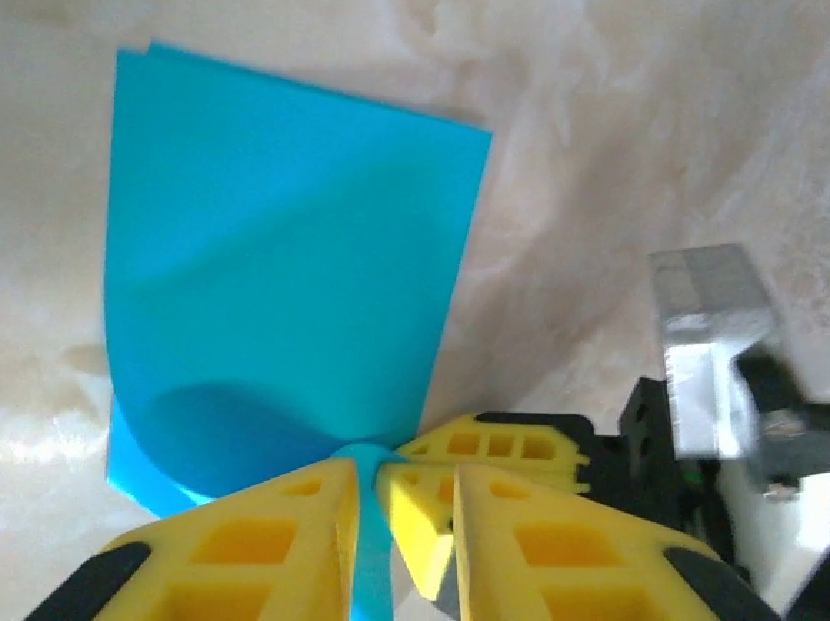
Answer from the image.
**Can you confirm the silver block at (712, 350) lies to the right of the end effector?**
Yep

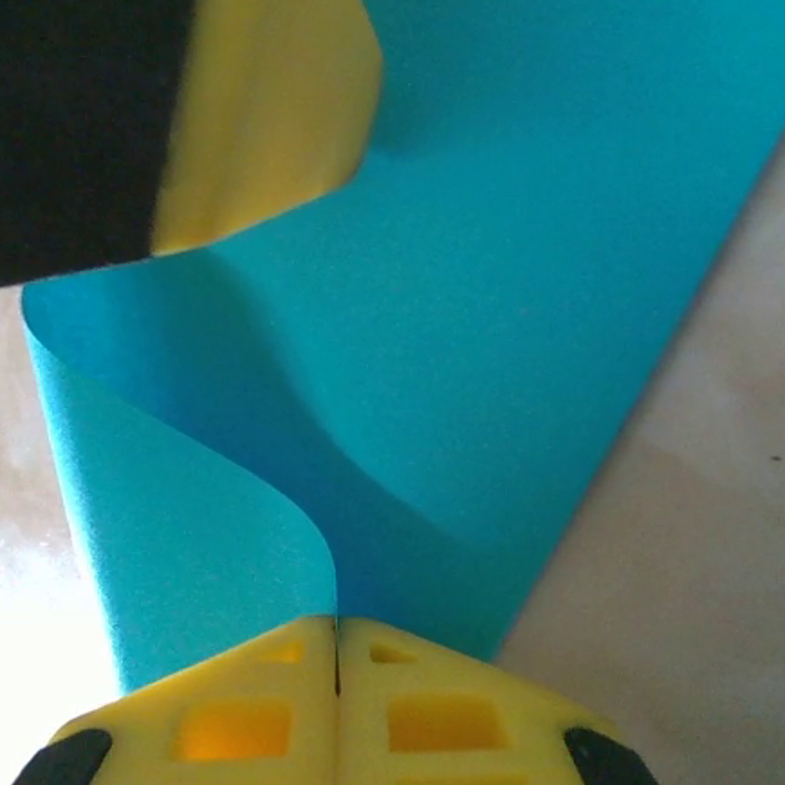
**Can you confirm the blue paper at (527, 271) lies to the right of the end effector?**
Yep

